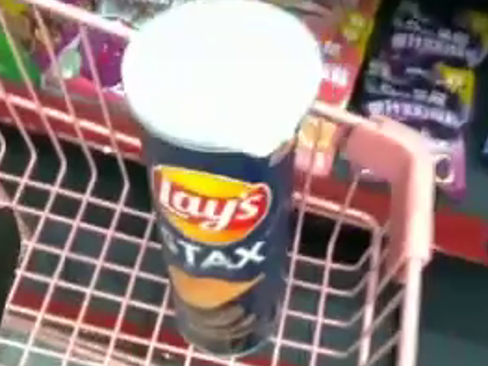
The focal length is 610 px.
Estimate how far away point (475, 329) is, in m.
0.949
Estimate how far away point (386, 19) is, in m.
0.658
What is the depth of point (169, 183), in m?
0.230
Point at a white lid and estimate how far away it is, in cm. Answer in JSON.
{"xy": [223, 73], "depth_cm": 21.3}
